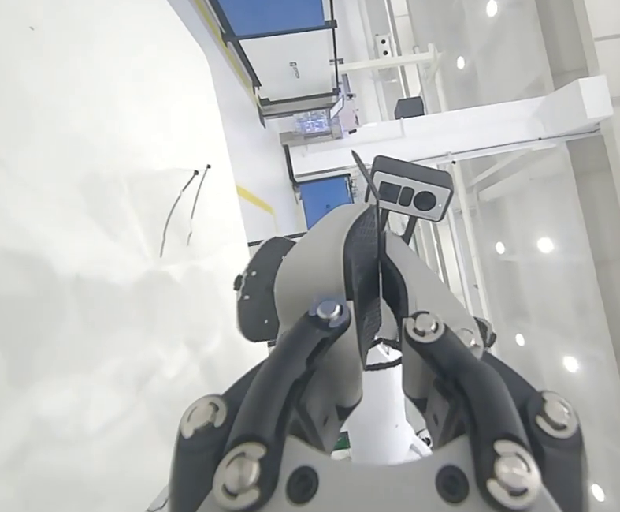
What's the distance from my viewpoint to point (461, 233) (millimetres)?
Approximately 5420 mm.

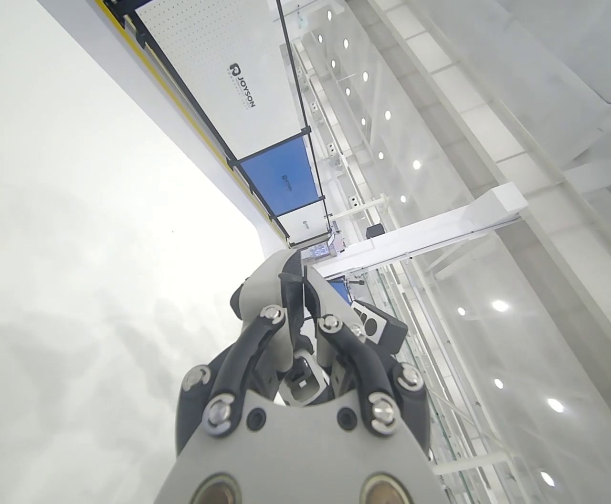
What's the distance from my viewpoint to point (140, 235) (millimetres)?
Approximately 278 mm.

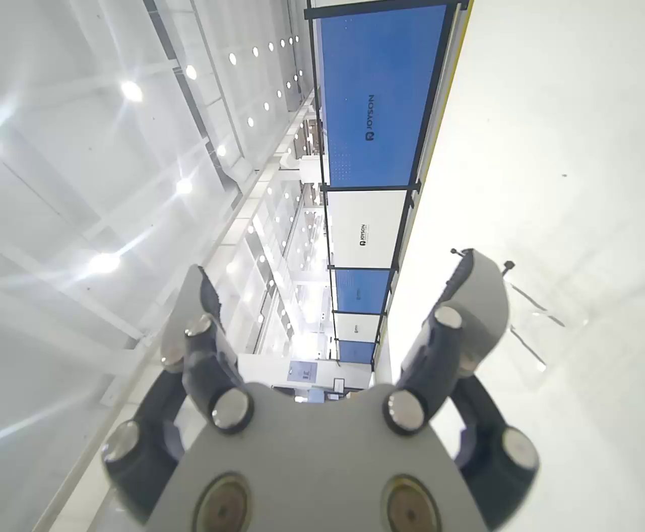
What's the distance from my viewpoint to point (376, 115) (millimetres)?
Approximately 2093 mm.

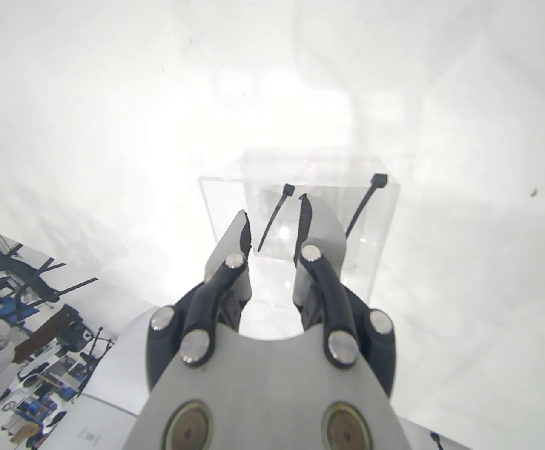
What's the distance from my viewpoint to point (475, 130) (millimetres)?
Approximately 89 mm.

